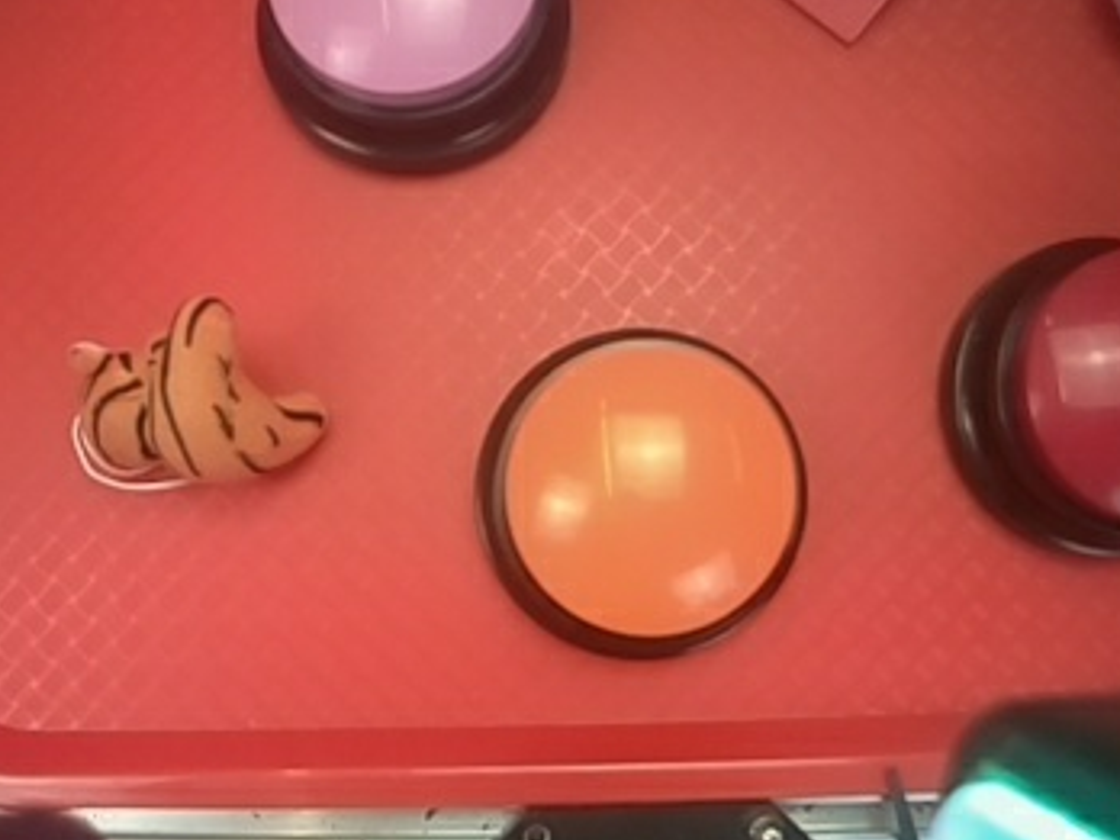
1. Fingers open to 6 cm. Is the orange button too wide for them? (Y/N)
Y
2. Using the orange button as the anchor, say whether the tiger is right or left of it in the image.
left
